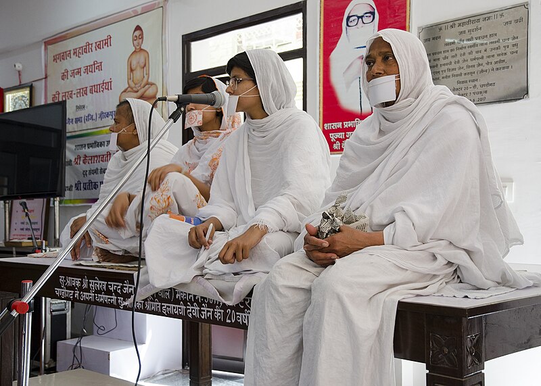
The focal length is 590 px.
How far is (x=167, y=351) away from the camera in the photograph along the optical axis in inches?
188

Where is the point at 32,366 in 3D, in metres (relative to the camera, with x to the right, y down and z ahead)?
(-1.99, 1.45, 4.93)

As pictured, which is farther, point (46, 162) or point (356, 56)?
point (46, 162)

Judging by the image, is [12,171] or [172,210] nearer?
[172,210]

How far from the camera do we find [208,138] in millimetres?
3393

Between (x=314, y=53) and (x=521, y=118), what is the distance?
1.64 m

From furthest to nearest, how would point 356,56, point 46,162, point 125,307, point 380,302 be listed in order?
point 46,162
point 356,56
point 125,307
point 380,302

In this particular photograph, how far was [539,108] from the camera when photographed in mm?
3123

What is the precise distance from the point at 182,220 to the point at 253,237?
1.66ft

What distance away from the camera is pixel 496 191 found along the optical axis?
1.95 metres

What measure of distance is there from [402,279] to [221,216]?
1.13 metres

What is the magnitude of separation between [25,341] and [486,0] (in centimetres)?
297

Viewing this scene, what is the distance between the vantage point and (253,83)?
9.15 ft

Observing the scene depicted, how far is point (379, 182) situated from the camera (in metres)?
2.07

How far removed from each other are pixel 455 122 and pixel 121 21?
15.2 feet

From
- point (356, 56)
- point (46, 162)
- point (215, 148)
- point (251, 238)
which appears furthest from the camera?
point (46, 162)

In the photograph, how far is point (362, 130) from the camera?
2.34 m

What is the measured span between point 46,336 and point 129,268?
2.13m

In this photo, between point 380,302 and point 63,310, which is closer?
point 380,302

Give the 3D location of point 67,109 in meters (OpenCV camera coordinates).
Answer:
(-2.22, -0.91, 6.43)

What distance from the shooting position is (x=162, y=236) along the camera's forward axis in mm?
2602

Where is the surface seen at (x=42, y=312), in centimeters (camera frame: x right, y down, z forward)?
(-161, 85, 417)

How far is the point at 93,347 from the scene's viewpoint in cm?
441
